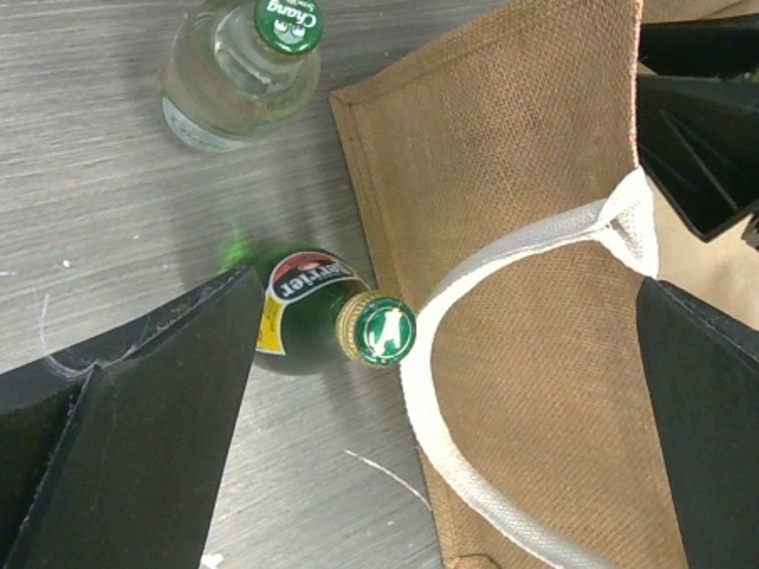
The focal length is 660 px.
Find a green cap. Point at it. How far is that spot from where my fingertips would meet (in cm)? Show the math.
Where the fingertips would meet: at (447, 284), depth ≈ 14.9 cm
Green cap: at (286, 12), depth ≈ 24.6 cm
Forward = object depth - fingertip depth = 24.6 - 14.9 = 9.7 cm
Right of the fingertips ≈ -6.2 cm
Down from the fingertips ≈ -9.1 cm
Distance = √(forward² + right² + down²) = √(9.7² + (-6.2)² + (-9.1)²) = 14.7 cm
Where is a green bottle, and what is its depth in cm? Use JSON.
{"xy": [324, 319], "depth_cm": 26.7}
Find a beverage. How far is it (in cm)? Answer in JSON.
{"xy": [242, 64], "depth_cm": 26.1}
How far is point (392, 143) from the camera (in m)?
0.40
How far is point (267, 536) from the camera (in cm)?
39.4
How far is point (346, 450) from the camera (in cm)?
42.3
